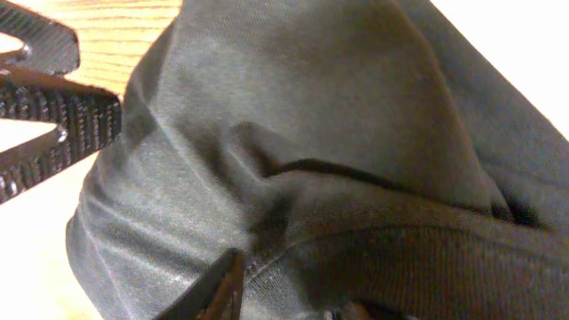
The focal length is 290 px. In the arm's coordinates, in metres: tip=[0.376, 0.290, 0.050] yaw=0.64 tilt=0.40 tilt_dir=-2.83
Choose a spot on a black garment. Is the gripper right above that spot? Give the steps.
Black garment: at (332, 147)
Going straight down, the gripper lands at: (281, 264)
Error right in the picture ≈ 0.010 m
Error up in the picture ≈ 0.035 m
Picture right, in the arm's axes = (cos(yaw), sin(yaw)) = (cos(0.64), sin(0.64)) = (0.802, 0.597)
Picture up, in the arm's axes = (-sin(yaw), cos(yaw)) = (-0.597, 0.802)
Move = error right × picture right + error up × picture up = 0.010 × (0.802, 0.597) + 0.035 × (-0.597, 0.802) = (-0.013, 0.034) m
New position = tip + move = (0.376, 0.290) + (-0.013, 0.034) = (0.363, 0.324) m
Distance to move = √((-0.013)² + 0.034²) = 0.036 m
Lined up (within 0.02 m)? 0.036 ≥ 0.02, so no
